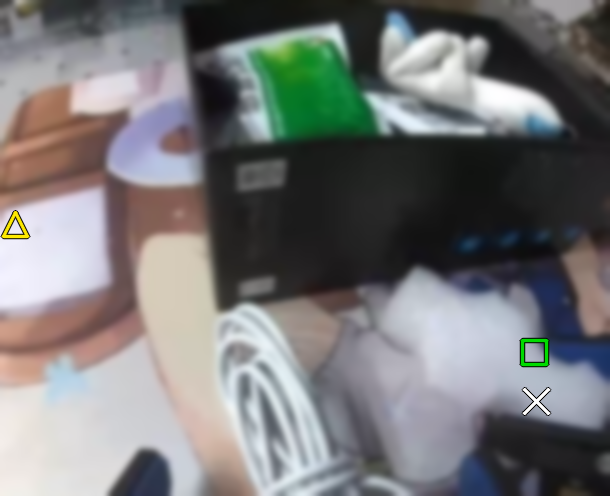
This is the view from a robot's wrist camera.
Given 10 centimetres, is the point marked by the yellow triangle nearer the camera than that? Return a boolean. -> False
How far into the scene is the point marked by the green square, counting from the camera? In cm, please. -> That's 14.2 centimetres.
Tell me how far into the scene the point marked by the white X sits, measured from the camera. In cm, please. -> Close to 13.4 centimetres.
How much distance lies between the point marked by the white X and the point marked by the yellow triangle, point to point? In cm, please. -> approx 22.7 centimetres
